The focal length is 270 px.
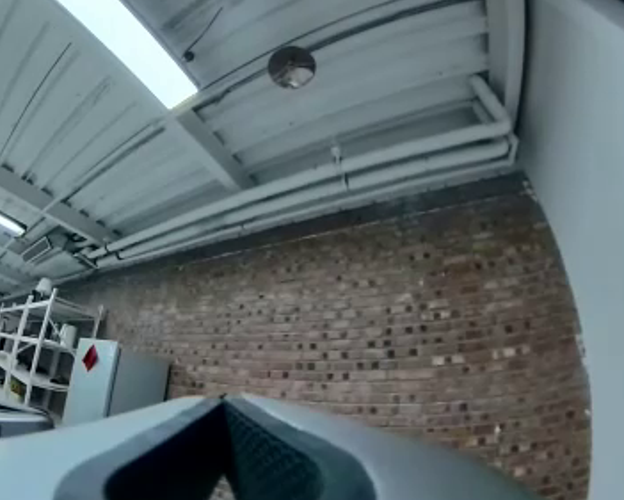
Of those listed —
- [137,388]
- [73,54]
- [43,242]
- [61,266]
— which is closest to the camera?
[73,54]

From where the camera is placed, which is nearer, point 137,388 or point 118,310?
point 137,388

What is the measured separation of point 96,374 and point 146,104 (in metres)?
1.689

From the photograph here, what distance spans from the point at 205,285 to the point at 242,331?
1.824 feet

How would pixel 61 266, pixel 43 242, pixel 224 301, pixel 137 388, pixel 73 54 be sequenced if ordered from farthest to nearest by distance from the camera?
pixel 61 266 > pixel 43 242 > pixel 224 301 > pixel 137 388 > pixel 73 54

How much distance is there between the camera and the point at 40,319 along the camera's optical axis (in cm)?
240.4

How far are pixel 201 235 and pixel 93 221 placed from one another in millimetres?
1463

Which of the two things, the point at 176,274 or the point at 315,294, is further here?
the point at 176,274

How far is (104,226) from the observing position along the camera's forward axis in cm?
238.5

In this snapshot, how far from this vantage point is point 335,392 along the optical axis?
142.2 cm

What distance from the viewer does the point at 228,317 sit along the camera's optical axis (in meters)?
1.839

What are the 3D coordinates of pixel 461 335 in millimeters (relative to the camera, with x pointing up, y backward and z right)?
(-425, -1375, 795)

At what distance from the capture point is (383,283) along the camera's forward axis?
1.627 meters

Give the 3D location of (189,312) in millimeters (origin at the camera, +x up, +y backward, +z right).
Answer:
(-509, -1967, -966)

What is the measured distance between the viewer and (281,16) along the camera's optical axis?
3.595 ft

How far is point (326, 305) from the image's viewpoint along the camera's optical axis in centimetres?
167.4

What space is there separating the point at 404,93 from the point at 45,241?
3.734 m

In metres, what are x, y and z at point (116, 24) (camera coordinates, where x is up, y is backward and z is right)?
(0.918, -0.687, -0.680)

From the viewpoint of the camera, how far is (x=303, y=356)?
1.564 metres

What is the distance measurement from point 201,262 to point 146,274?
0.747 meters

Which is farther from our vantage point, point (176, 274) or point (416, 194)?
point (176, 274)

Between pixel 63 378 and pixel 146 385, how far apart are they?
74.29 inches

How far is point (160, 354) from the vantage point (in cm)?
185.4
